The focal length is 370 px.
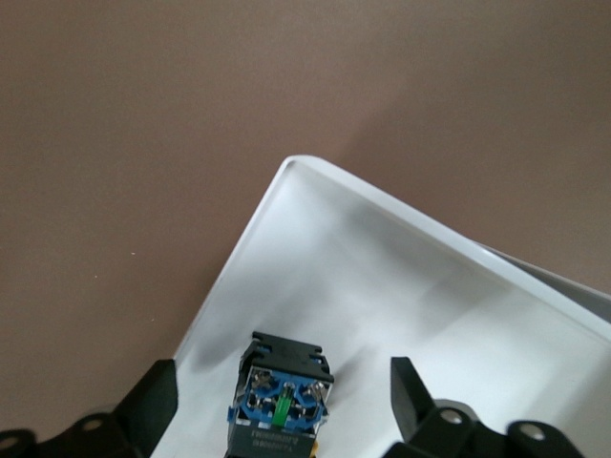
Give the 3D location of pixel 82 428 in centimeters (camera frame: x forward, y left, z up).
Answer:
(10.1, 6.2, -5.5)

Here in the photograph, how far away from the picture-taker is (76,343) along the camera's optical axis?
29.6 cm

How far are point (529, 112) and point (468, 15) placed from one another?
9.3 centimetres

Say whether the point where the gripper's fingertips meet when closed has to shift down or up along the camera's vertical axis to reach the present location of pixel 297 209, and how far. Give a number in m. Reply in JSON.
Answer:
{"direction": "up", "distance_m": 0.068}

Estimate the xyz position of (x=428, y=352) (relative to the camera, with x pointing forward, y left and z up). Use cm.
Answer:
(16.9, -5.5, -5.6)

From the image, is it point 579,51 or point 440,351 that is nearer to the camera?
point 440,351

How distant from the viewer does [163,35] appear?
0.256 metres

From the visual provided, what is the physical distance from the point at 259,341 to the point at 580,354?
0.498 feet

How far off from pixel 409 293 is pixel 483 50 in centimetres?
23.3

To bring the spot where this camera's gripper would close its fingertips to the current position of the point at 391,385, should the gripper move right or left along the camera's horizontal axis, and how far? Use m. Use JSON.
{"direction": "right", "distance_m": 0.044}

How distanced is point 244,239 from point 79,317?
226 mm

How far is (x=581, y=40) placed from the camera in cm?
29.7

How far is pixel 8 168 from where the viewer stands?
263mm

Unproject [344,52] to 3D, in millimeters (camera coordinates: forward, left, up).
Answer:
(275, -27, 134)

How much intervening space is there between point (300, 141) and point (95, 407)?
0.913 ft

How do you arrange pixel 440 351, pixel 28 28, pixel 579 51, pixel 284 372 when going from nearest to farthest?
pixel 284 372
pixel 440 351
pixel 28 28
pixel 579 51

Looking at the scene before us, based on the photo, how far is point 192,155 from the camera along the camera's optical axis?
0.907 feet

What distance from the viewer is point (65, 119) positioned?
260 mm

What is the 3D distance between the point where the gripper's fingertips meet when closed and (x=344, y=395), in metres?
0.033

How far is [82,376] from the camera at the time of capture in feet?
0.991

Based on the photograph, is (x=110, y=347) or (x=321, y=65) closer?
(x=321, y=65)

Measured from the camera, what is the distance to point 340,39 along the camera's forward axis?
27.2 centimetres

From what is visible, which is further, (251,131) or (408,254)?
(251,131)

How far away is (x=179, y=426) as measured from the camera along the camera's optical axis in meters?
0.164

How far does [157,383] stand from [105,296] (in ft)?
0.634

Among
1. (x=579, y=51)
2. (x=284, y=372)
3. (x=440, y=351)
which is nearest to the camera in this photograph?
(x=284, y=372)

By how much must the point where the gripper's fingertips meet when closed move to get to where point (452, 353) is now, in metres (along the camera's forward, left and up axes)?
(0.007, -0.078, 0.003)
